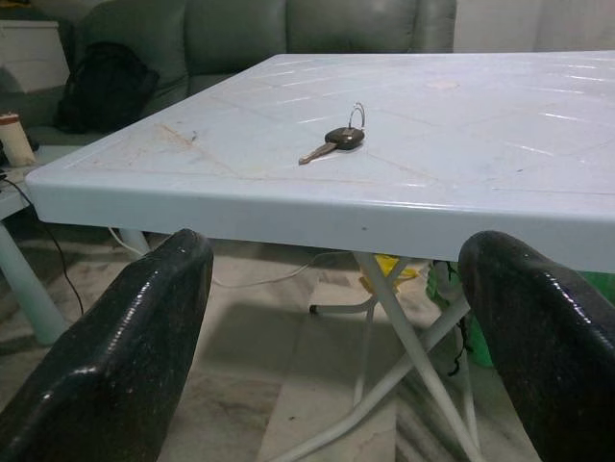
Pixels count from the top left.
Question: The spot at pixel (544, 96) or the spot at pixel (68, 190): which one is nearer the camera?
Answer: spot at pixel (68, 190)

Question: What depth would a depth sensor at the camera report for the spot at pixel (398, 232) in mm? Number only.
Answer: 275

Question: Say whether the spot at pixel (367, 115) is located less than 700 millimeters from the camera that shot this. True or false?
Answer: True

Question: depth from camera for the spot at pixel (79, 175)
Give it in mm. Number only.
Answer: 350

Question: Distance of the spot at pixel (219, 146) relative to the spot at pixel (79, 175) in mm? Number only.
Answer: 129

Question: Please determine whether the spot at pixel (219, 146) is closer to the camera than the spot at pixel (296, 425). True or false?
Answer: True

